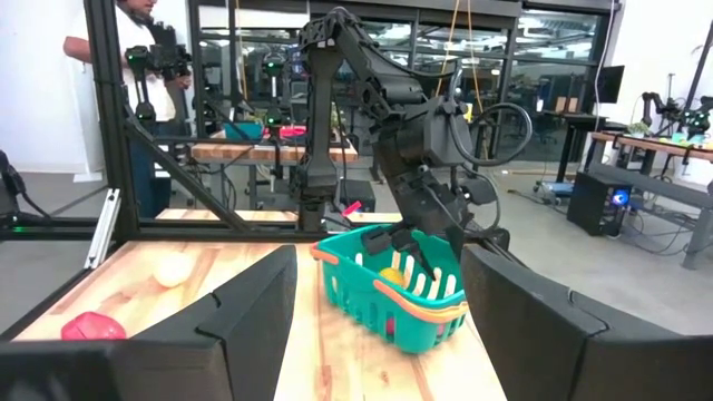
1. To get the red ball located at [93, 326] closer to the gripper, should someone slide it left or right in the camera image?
right
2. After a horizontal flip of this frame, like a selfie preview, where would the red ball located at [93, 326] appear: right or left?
right
